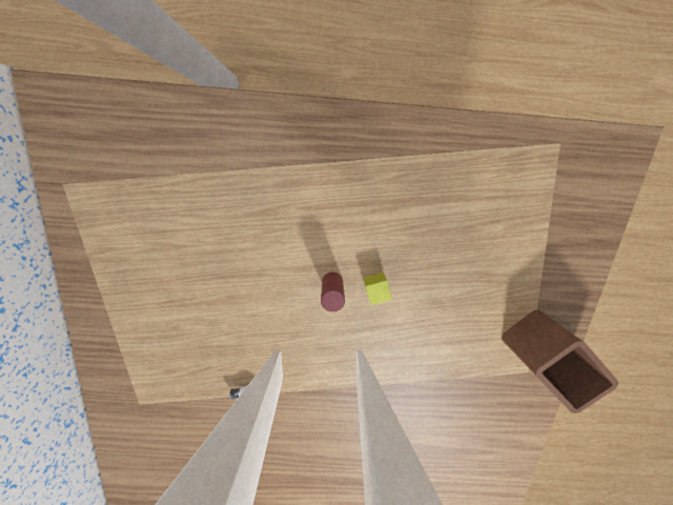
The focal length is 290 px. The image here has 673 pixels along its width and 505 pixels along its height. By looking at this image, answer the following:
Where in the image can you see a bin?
(568, 372)

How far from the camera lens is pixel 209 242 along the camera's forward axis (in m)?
0.421

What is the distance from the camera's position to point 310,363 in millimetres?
486

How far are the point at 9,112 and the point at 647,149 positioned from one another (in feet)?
2.810

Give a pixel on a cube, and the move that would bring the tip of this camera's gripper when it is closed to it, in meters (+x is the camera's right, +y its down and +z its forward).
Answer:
(378,288), offset (0.067, -0.003, 0.270)

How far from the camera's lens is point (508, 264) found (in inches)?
17.38

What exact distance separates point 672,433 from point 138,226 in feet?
8.301

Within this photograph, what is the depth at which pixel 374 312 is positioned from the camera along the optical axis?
46.1 cm

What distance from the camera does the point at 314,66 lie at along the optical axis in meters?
1.000

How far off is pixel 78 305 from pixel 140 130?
0.934ft

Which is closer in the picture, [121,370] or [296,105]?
[296,105]

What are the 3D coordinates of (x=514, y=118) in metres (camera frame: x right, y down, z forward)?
(0.232, -0.175, 0.381)

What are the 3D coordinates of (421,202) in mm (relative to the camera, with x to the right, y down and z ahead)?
(119, -70, 411)

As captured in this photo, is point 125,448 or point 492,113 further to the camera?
point 125,448

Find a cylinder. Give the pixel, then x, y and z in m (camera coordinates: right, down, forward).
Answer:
(332,293), at (-0.005, 0.052, 0.376)

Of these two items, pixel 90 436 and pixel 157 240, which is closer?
pixel 157 240

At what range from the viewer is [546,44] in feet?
3.268

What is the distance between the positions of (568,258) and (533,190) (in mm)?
124

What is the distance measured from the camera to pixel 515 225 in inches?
16.68

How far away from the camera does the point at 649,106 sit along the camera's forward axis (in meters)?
1.061
